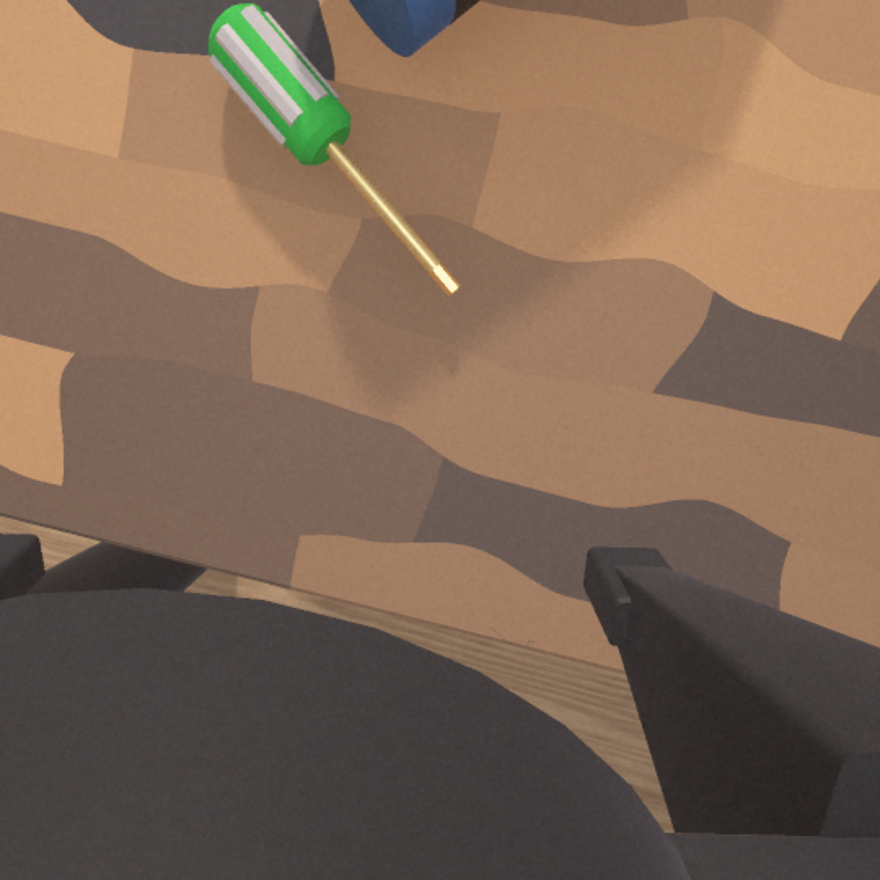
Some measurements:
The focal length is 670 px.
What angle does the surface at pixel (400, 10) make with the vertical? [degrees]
1
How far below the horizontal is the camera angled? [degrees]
84
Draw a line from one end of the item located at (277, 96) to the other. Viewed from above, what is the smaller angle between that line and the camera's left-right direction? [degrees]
49
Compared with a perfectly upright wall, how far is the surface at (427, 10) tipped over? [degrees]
15
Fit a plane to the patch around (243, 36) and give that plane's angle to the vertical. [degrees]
82
